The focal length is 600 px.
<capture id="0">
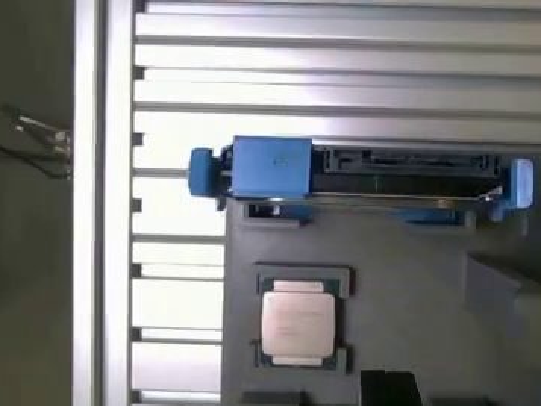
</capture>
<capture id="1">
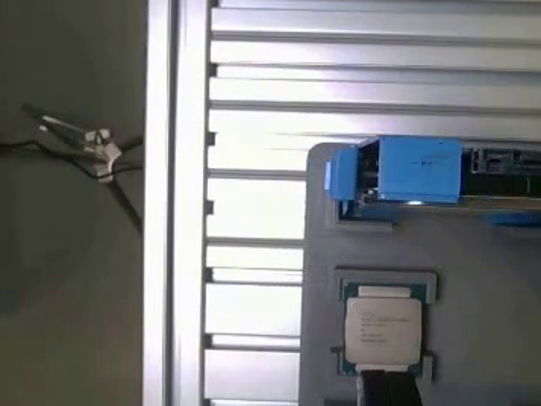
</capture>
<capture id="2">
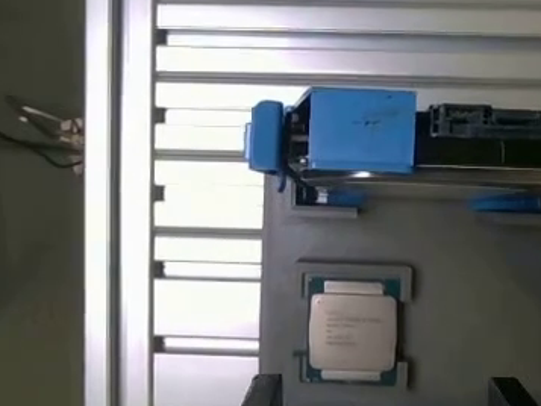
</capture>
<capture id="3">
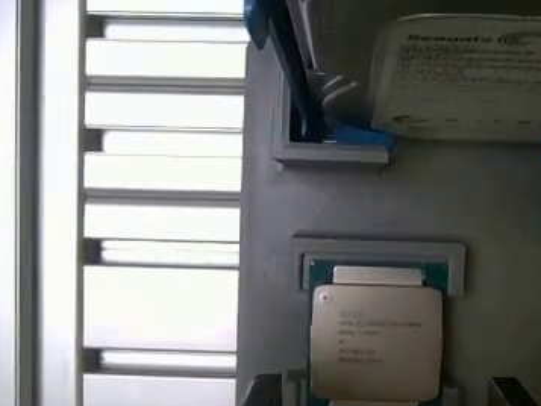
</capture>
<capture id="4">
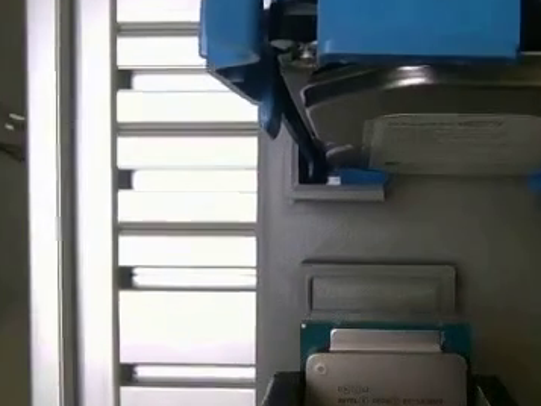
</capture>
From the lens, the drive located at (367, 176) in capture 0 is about 203 mm away.
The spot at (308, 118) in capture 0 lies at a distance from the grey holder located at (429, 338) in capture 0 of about 151 mm.
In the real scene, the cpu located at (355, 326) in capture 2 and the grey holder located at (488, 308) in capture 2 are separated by 69 mm, point to point.
